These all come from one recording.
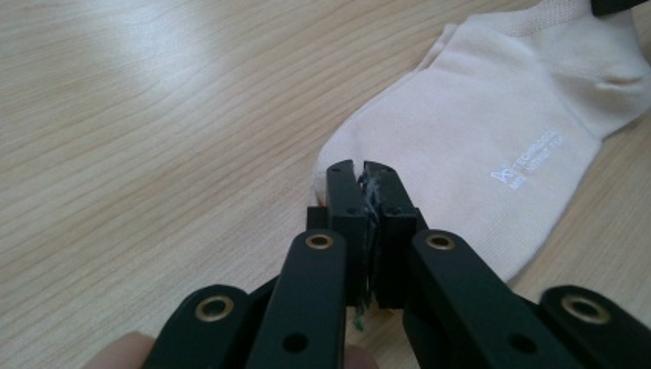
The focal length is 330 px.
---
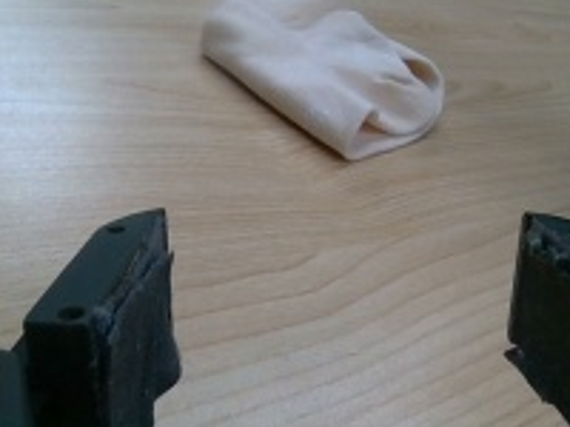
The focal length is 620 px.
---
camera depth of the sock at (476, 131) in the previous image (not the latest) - 13.8 cm
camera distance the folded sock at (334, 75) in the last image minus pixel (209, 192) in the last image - 5.7 cm
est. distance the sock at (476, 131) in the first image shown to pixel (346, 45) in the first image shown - 8.9 cm
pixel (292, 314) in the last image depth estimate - 16.7 cm
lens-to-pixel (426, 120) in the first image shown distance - 14.1 cm
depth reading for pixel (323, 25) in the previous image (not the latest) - 19.4 cm
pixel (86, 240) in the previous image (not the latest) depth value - 11.8 cm
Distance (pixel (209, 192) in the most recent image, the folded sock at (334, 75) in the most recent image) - 8.7 cm
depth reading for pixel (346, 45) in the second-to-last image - 18.5 cm
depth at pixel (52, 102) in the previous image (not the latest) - 15.1 cm
